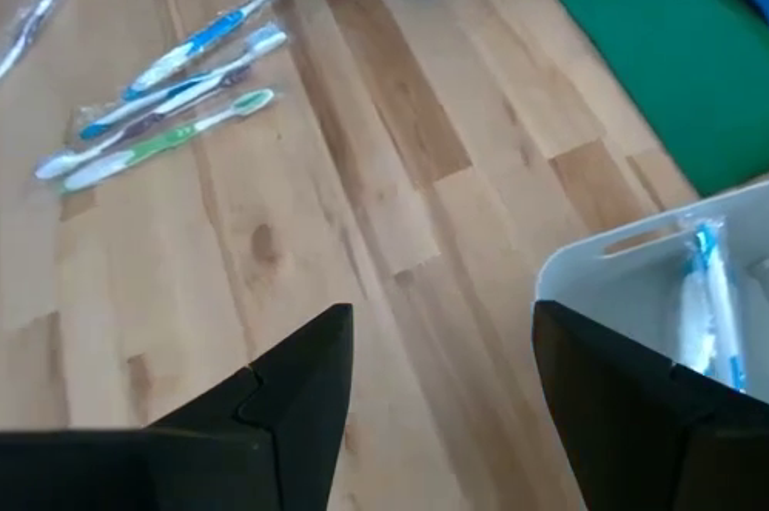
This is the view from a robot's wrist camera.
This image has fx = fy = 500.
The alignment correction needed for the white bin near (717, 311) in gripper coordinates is 0.13 m to the right and 0.05 m down.
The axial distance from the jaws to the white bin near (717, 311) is 0.10 m.
